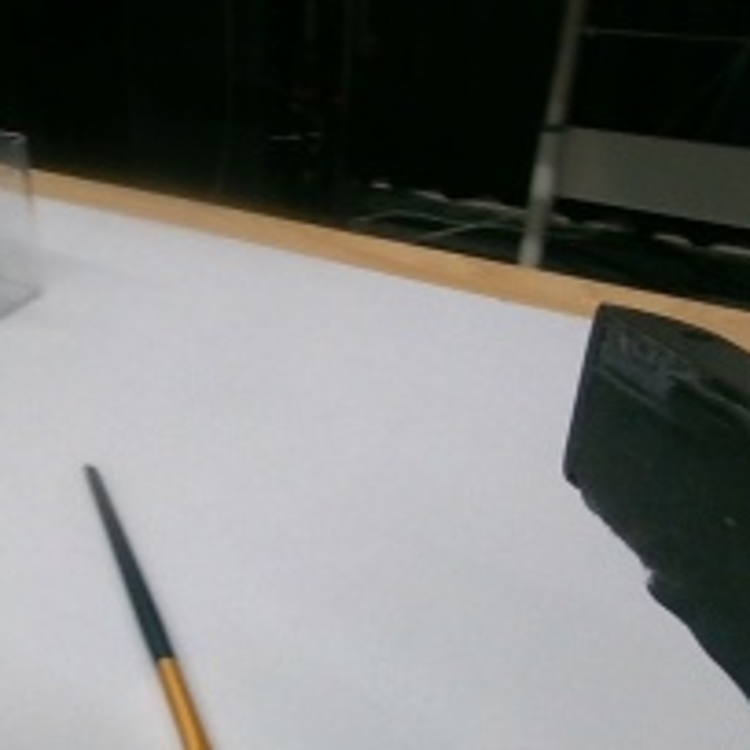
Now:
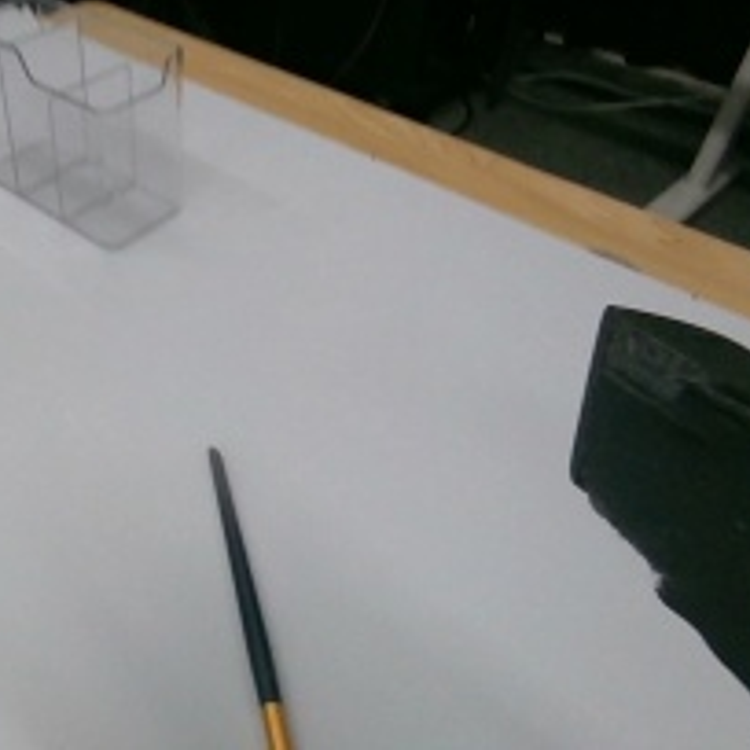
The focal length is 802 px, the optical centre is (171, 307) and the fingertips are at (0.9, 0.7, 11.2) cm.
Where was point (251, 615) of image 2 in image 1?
[142, 600]
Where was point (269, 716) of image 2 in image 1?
[165, 671]
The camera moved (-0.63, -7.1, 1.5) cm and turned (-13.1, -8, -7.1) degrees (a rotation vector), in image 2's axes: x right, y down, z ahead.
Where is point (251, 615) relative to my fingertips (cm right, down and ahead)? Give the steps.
In image 1: (142, 600)
Lens distortion: small
Without the rotation = (142, 600) rotated by (13.1, 8, 7.1) degrees = (230, 407)
Parallax in y = 407 - 615 = -208 px
Pixels from centre = 407 - 307 = 100 px
Depth = (focal length × move down - pixels from centre × move ahead) / parallax = (802 × (-7.1) - 100 × 1.5) / (-208) = (-5694.2 - 150) / (-208) = -5844.2 / (-208) = 28.1 cm
Right of the camera = (x - centre x) × depth / focal length = (251 - 171) × 28.1 / 802 = 2.8 cm
Down from the camera = (y - centre y) × depth / focal length = (615 - 307) × 28.1 / 802 = 10.8 cm
From the fingertips = (right, down, depth) - fingertips = (2.8, 10.8, 28.1) - (0.9, 0.7, 11.2) = (1.9, 10.1, 16.9) cm
Is that point where the fingertips would close? no
